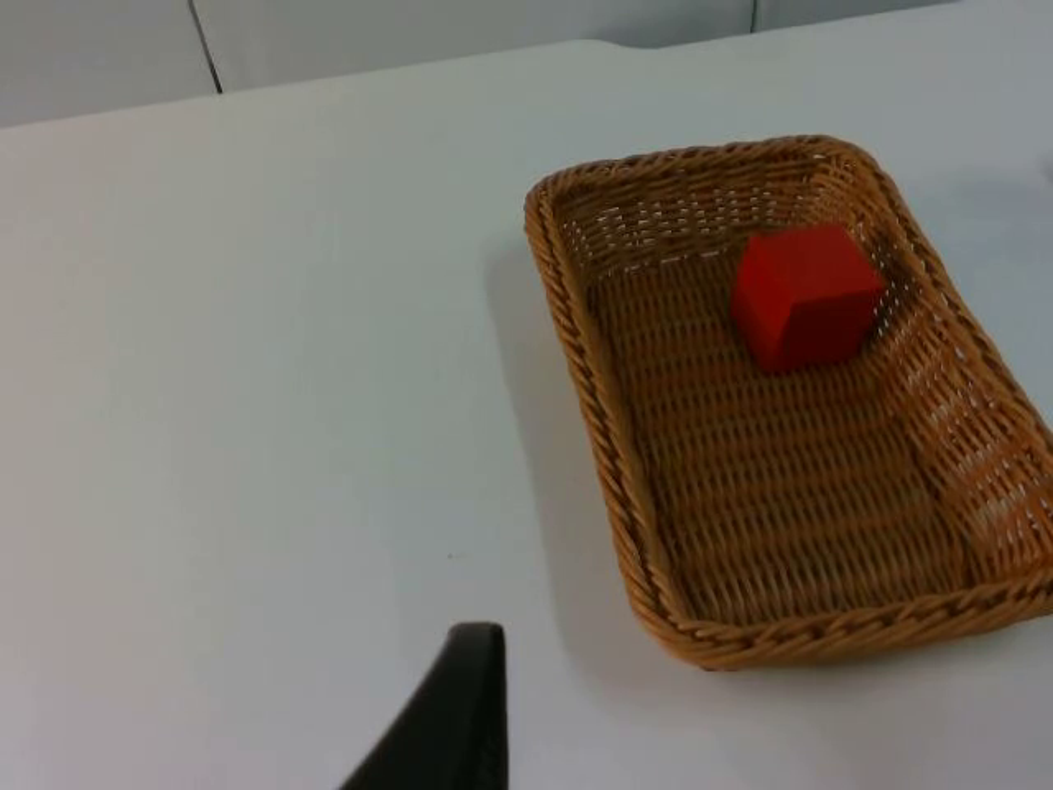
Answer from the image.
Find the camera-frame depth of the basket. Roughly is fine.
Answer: The camera depth at the basket is 457 mm.
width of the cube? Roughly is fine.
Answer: The span of the cube from edge to edge is 75 mm.
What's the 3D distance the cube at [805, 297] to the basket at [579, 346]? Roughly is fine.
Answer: The vector from the cube to the basket has a length of 108 mm.
